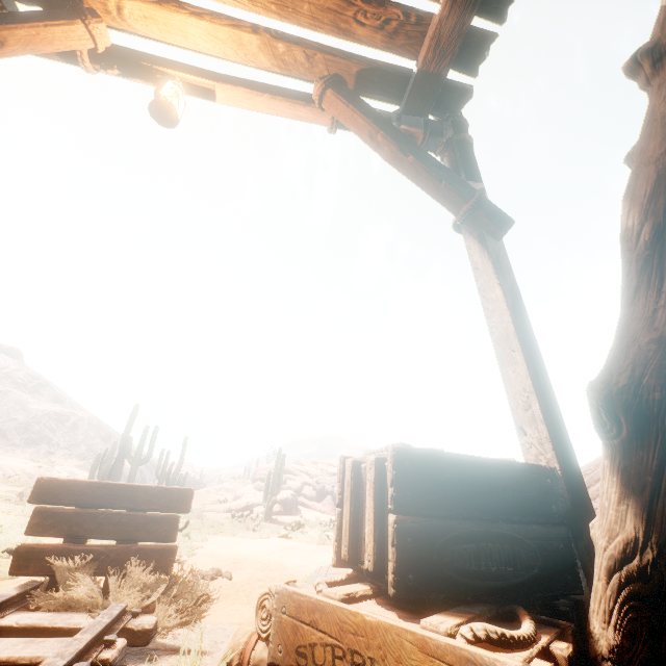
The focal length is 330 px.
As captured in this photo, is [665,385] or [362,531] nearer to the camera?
[665,385]

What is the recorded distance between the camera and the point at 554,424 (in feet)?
6.83

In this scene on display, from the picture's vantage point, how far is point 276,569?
647cm

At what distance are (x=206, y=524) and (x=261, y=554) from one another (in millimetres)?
5219

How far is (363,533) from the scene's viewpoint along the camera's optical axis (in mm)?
1710

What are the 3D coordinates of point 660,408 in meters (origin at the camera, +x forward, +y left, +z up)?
(1.18, -1.16, -0.27)

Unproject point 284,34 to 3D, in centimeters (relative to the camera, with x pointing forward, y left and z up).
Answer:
(298, 43, 267)

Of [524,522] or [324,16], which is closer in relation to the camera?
[524,522]

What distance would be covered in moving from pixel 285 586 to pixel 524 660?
39.0 inches

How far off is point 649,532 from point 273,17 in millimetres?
4133

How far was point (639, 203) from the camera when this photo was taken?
1.33 meters

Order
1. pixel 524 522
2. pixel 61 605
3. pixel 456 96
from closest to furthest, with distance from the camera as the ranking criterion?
pixel 524 522 < pixel 61 605 < pixel 456 96

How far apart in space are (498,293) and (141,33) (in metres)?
3.87

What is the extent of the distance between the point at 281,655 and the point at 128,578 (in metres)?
1.46

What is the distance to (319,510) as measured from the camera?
26.1 metres

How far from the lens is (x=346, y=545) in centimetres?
175

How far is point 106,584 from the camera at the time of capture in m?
2.48

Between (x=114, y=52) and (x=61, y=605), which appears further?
(x=114, y=52)

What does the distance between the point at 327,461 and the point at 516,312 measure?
113 ft

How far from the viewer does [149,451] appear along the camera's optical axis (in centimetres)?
1950

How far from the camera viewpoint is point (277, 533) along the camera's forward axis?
472 inches

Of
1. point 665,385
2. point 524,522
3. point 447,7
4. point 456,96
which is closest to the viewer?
point 665,385

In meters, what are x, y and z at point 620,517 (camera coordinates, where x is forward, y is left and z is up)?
(1.25, -1.08, -0.69)
